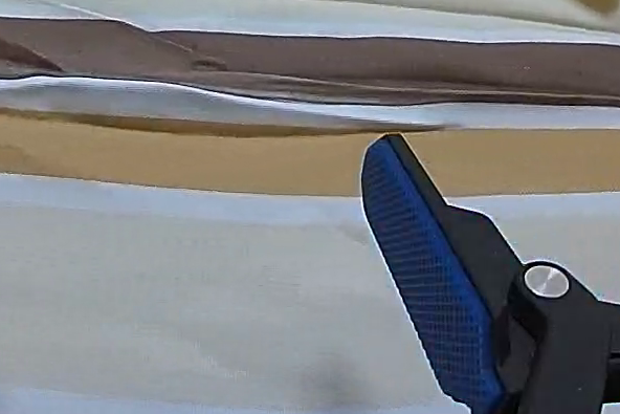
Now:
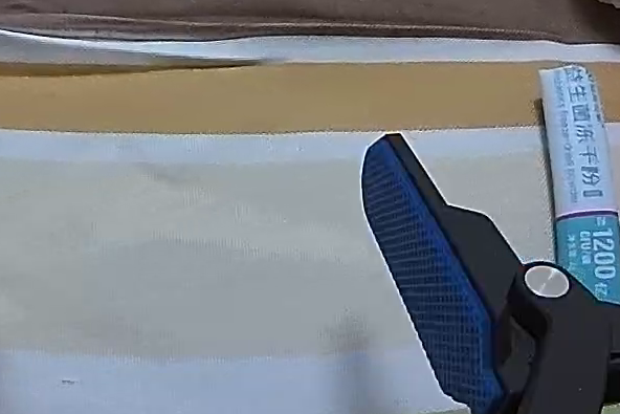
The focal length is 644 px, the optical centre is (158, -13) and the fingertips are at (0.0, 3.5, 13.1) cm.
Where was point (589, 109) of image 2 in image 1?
out of view
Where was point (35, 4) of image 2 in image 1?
[223, 62]
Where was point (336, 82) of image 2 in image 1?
[502, 146]
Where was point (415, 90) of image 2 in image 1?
[573, 156]
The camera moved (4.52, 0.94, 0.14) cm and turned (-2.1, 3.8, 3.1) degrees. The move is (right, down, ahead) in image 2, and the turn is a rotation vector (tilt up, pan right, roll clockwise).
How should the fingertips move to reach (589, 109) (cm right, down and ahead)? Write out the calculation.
In image 1: out of view, so can't triangulate
Depth by eye ≈ 14.7 cm
Right of the camera ≈ 11.9 cm
Down from the camera ≈ 3.4 cm
Offset = (right, down, depth) - fingertips = (11.9, 3.4, 14.7) - (0.0, 3.5, 13.1) = (11.9, -0.1, 1.6) cm
Between the fingers? no
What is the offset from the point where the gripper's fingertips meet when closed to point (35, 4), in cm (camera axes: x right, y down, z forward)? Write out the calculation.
In image 1: (223, 62)
Lens distortion: small
With the camera's turn undone = (223, 62) rotated by (2.1, -3.8, -3.1) degrees = (183, 35)
Parallax in x = 183 - 35 = 148 px
Pixels from centre = 183 - 158 = 25 px
Depth = (focal length × move right - pixels from centre × move ahead) / parallax = (644 × 4.52 - 25 × 0.14) / 148 = (2910.88 - 3.5) / 148 = 2907.38 / 148 = 19.6 cm
Right of the camera = (x - centre x) × depth / focal length = (35 - 158) × 19.6 / 644 = -3.7 cm
Down from the camera = (y - centre y) × depth / focal length = (4 - (-13)) × 19.6 / 644 = 0.5 cm
Offset = (right, down, depth) - fingertips = (-3.7, 0.5, 19.6) - (0.0, 3.5, 13.1) = (-3.7, -3.0, 6.5) cm
Between the fingers? no
